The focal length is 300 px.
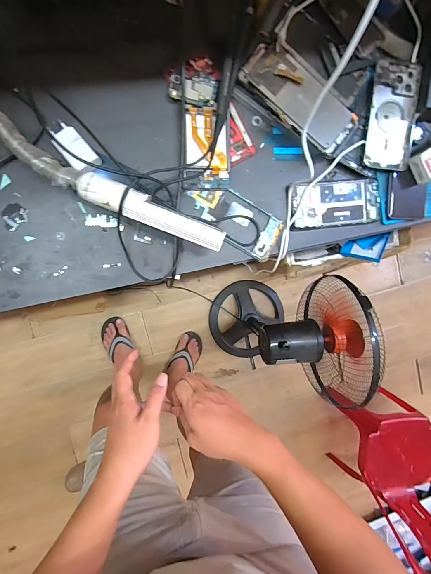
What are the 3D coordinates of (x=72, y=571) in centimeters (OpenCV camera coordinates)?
(-15.6, 31.1, 32.9)

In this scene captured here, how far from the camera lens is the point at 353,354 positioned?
811 millimetres

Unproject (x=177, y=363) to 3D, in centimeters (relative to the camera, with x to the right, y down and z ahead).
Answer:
(-15.0, 30.2, 119.3)

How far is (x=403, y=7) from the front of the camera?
463 mm

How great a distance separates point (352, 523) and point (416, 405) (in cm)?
141.0

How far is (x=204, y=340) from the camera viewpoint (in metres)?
1.264

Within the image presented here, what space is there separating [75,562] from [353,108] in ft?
2.334

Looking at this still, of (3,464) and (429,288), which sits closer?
(3,464)

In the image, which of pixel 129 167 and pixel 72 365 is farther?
pixel 72 365

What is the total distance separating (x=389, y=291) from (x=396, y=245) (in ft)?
1.495

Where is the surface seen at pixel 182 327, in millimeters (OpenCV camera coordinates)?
(-138, 168, 1255)

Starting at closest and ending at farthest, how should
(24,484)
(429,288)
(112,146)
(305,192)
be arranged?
1. (112,146)
2. (305,192)
3. (24,484)
4. (429,288)

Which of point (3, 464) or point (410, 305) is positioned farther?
point (410, 305)

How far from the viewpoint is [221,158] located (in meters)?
0.443

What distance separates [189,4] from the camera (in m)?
0.407

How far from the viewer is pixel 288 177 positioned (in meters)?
0.478

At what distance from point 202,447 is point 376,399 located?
1.387 metres

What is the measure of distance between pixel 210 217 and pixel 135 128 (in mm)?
164

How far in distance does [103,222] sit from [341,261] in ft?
2.667

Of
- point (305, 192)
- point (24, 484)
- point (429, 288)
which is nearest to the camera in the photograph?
point (305, 192)

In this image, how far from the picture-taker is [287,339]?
0.739 m

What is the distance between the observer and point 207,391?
17.66 inches

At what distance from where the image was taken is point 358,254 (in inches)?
40.25
